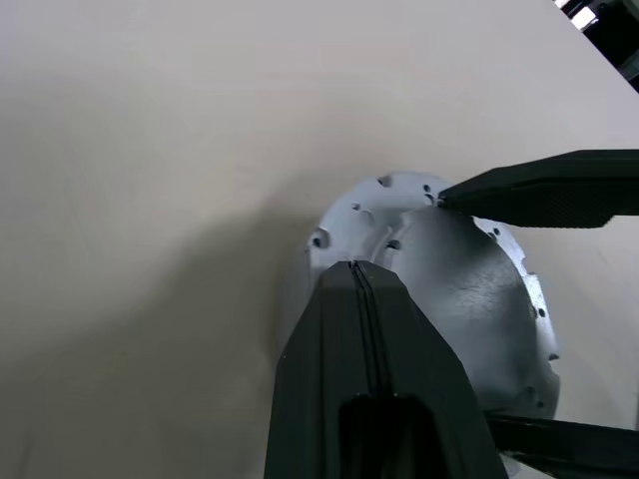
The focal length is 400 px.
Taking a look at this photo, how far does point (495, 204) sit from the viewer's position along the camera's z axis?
0.385ft

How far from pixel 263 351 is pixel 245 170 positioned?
0.065 metres

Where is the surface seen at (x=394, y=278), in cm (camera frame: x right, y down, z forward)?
(1.6, 0.8, 8.4)

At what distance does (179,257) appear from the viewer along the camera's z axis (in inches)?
4.62

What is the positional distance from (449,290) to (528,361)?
0.109 ft

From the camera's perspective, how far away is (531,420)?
0.093 metres

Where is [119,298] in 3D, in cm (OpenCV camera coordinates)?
(-5.4, 1.5, 10.5)

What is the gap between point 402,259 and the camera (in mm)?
107

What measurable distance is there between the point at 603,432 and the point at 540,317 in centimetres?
4.1

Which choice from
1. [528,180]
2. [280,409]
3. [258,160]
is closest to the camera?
[280,409]

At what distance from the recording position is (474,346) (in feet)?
0.348

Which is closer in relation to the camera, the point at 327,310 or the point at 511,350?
the point at 327,310

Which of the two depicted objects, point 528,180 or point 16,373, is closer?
point 16,373

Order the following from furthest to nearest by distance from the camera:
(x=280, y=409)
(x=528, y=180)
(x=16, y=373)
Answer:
(x=528, y=180)
(x=16, y=373)
(x=280, y=409)

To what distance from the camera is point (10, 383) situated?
0.289ft

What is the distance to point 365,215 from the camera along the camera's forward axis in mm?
115

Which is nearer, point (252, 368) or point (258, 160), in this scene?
point (252, 368)

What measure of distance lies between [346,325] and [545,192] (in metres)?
0.079

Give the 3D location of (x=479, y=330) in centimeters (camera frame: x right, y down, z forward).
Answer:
(4.5, 2.4, 10.8)

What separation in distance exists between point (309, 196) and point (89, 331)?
86mm

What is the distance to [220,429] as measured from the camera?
4.10 inches

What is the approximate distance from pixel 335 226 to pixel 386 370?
0.183 feet

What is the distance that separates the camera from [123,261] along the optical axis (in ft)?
0.359
